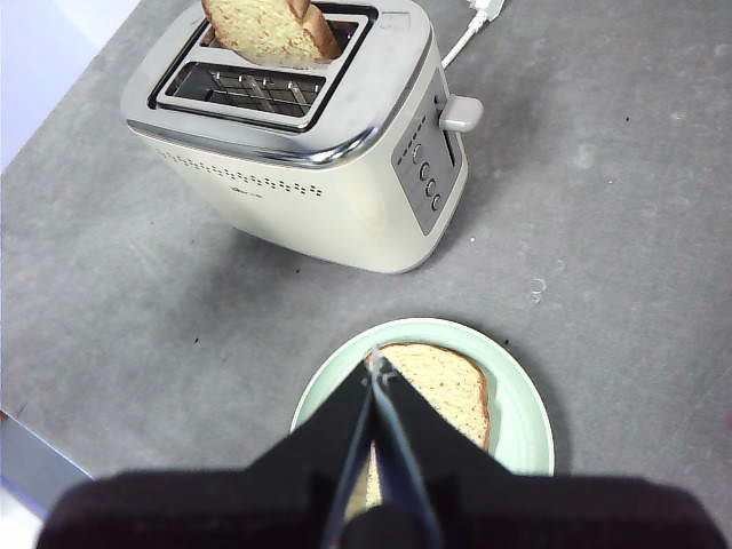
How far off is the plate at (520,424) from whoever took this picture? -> 38.5 centimetres.
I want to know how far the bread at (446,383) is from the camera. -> 39.9 centimetres.
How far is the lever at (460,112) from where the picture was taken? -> 37.9 centimetres.
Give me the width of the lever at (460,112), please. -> 2.8 centimetres.
